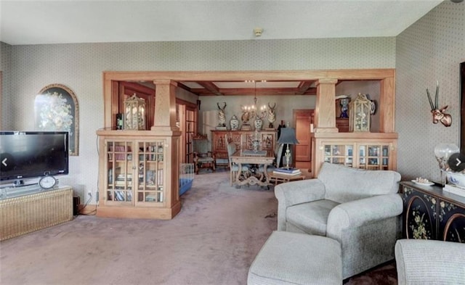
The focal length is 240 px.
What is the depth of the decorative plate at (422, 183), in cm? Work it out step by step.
Endpoints: (411, 181), (434, 184)
Actual span ≈ 21.4 cm
Span in pixels = sqrt((434 - 411)^2 + (184 - 181)^2) = 23 px
Depth = focal length * actual span / span in pixels = 240 * 21.4 / 23 = 223.3 cm
